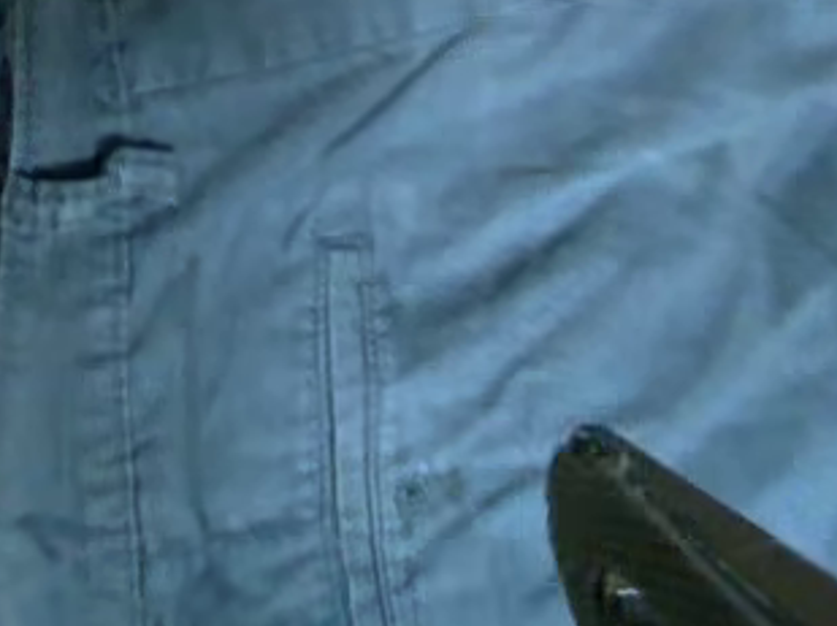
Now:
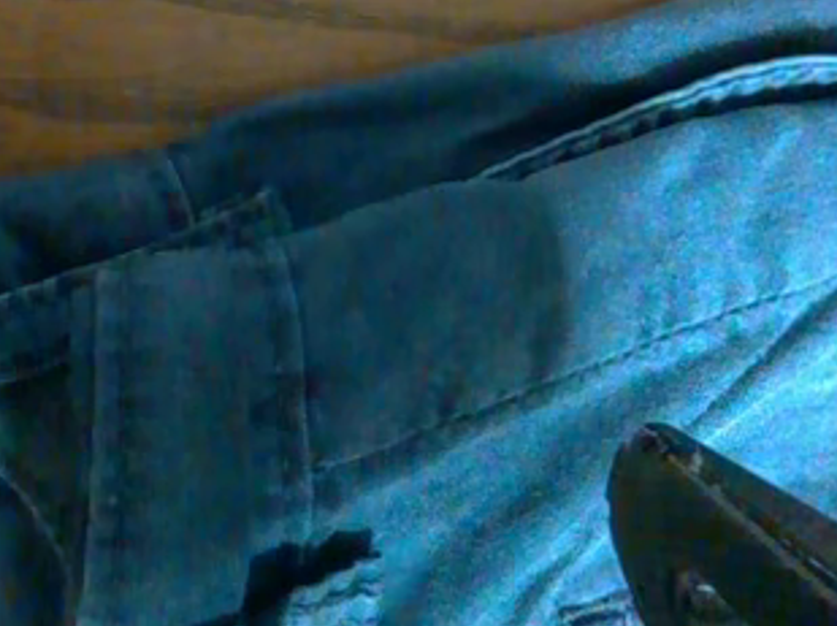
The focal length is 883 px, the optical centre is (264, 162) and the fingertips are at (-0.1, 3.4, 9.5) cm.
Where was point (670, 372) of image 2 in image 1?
[348, 73]
